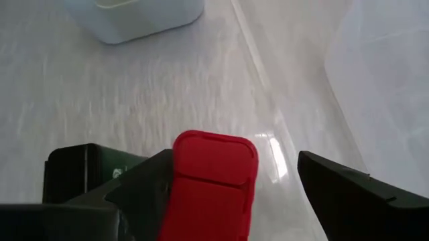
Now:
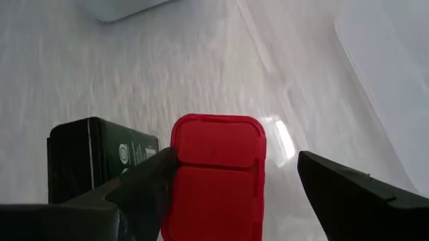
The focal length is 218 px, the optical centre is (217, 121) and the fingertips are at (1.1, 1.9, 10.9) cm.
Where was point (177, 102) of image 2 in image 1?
[172, 125]
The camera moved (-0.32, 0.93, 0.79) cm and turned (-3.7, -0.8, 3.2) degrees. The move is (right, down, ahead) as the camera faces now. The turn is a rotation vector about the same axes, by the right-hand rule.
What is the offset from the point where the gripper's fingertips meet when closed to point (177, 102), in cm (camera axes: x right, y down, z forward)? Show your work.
Same point in image 1: (172, 125)
Lens distortion: small
With the camera's turn undone = (172, 125) rotated by (3.7, 0.8, -3.2) degrees = (175, 113)
Shift in y = 113 - 102 = 11 px
Pixels from centre = 113 - 121 = -8 px
Depth = (focal length * move down - pixels from centre * move ahead) / shift = (218 * 0.93 - (-8) * 0.79) / 11 = (202.74 - (-6.32)) / 11 = 209.06 / 11 = 19.0 cm
Right of the camera = (x - centre x) * depth / focal length = (177 - 217) * 19.0 / 218 = -3.5 cm
Down from the camera = (y - centre y) * depth / focal length = (102 - 121) * 19.0 / 218 = -1.7 cm
From the fingertips = (right, down, depth) - fingertips = (-3.5, -1.7, 19.0) - (1.1, 1.9, 10.9) = (-4.6, -3.6, 8.1) cm
If I closed now, would that point be between the fingertips? no
